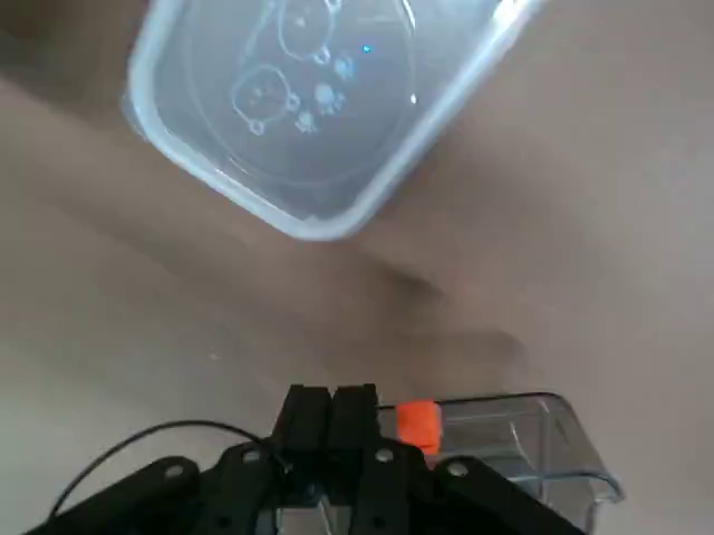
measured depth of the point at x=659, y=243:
20.1 cm
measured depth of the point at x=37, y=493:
31.8 cm
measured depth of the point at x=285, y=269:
21.7 cm
